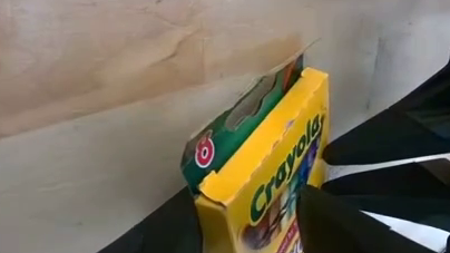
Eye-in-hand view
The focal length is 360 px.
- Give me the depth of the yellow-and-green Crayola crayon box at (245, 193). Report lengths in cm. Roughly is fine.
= 10
